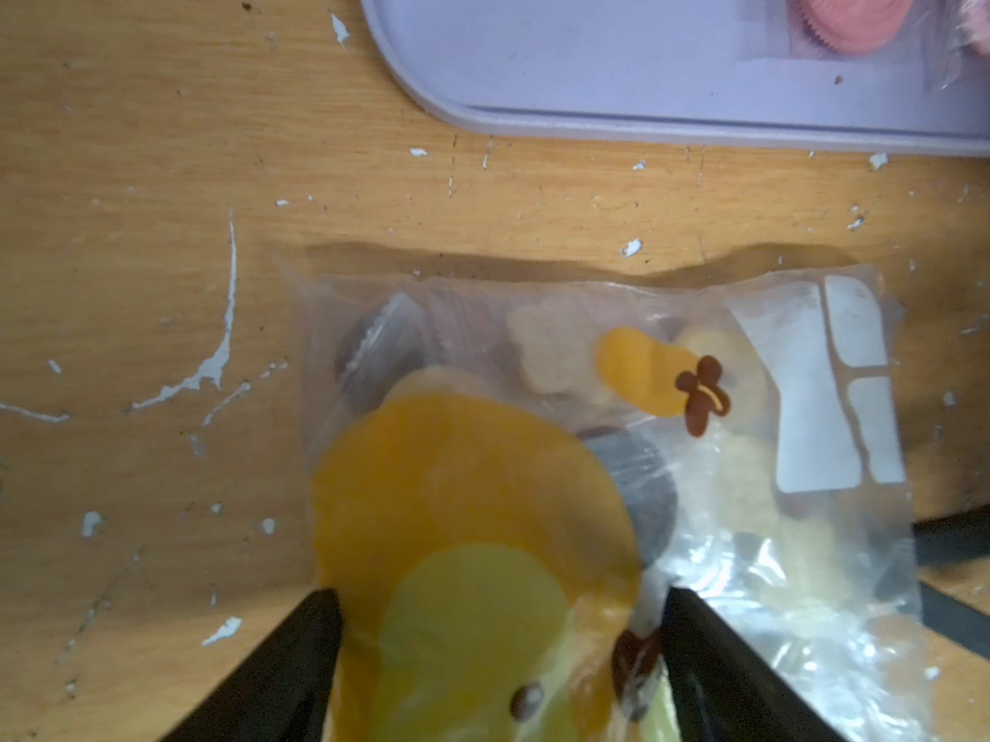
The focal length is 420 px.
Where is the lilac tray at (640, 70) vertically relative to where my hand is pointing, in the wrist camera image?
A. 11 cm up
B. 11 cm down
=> A
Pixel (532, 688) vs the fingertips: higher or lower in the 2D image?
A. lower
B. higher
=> A
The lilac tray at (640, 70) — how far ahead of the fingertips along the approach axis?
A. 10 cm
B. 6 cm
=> A
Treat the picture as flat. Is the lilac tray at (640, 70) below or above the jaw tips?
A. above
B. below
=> A
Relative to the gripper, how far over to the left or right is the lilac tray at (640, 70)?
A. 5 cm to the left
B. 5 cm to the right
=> B
